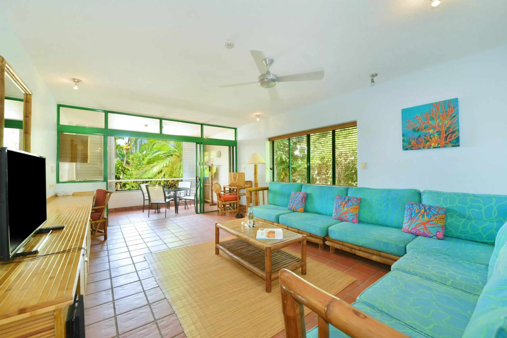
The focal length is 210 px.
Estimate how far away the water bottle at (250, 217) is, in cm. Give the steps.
Edges: (250, 203), (250, 228)
True span across the view ≈ 33.4 cm
Apparent span = 228 − 203 = 25 px
Depth = focal length × true span / apparent span = 210 × 33.4 / 25 = 280.6 cm
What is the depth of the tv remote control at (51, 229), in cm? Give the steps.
Edges: (36, 231), (64, 227)
True span across the view ≈ 23.7 cm
Apparent span = √((64 − 36)² + (231 − 227)²) = 28 px
Depth = focal length × true span / apparent span = 210 × 23.7 / 28 = 177.8 cm
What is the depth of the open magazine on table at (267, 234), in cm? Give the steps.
Edges: (256, 234), (282, 234)
True span across the view ≈ 31.6 cm
Apparent span = 282 − 256 = 26 px
Depth = focal length × true span / apparent span = 210 × 31.6 / 26 = 255.2 cm
